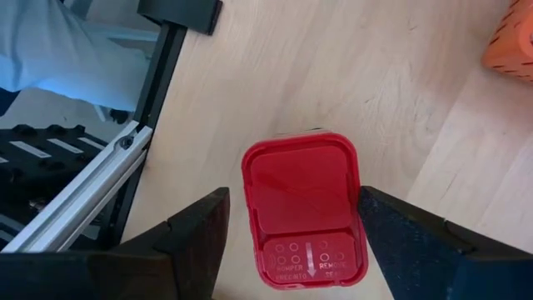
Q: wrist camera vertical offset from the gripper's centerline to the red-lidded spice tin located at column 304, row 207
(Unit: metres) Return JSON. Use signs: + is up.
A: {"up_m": -0.002}
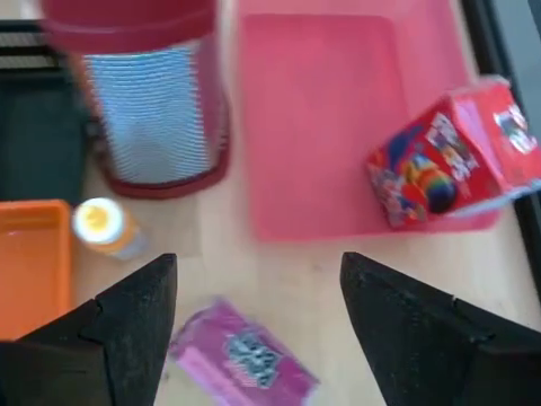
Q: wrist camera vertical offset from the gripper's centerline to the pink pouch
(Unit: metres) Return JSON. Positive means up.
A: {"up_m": -0.085}
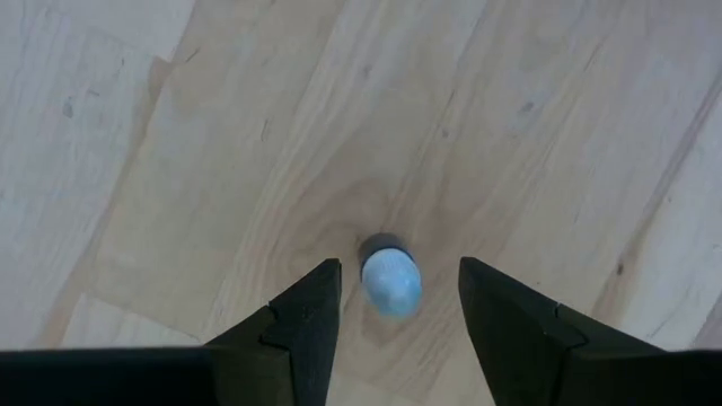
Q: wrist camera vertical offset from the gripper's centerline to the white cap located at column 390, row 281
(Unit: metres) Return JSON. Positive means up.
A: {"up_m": -0.004}
